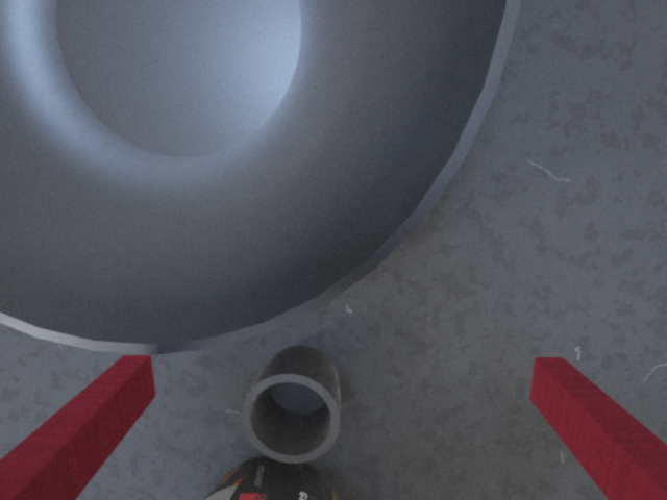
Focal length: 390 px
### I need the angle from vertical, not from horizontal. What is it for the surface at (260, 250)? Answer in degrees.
45 degrees

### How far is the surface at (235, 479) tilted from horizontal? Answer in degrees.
76 degrees

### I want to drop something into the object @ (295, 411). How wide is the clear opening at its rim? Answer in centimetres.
2.7 cm

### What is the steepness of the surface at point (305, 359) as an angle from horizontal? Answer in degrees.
86 degrees

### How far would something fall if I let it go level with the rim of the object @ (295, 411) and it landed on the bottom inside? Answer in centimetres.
2.1 cm

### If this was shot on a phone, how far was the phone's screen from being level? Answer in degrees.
12 degrees

